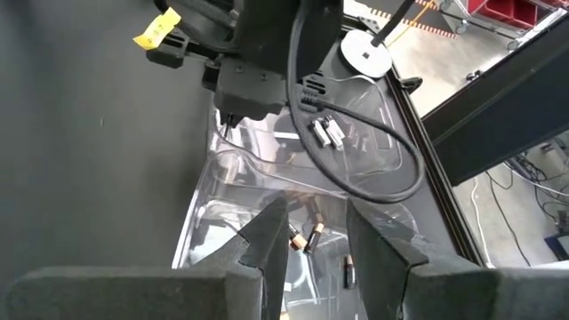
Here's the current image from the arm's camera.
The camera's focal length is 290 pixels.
| lateral correction for the copper-tipped battery at x=316, y=230 | Right. |
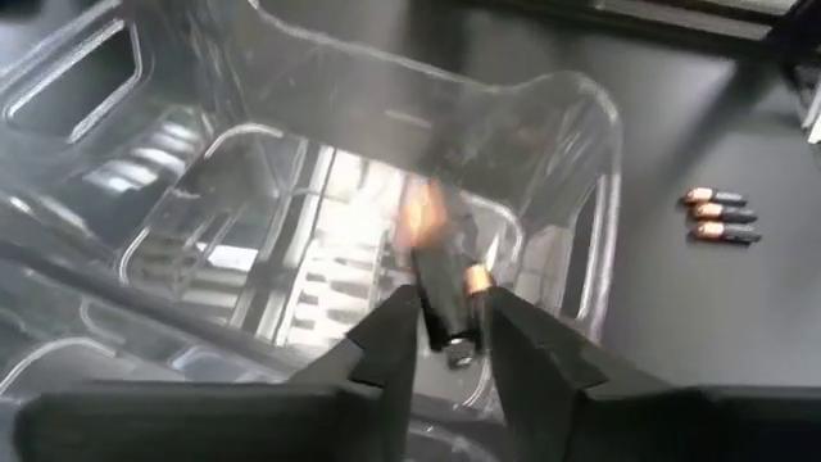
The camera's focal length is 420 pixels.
| lateral correction for the dark battery at x=699, y=194 | Right. |
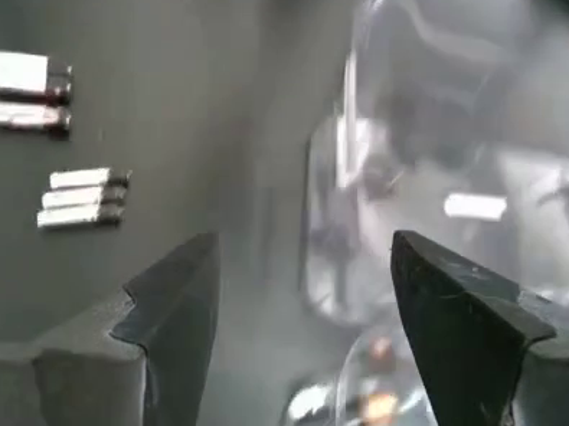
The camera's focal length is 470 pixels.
| lateral correction for the silver battery at x=95, y=193 | Left. |
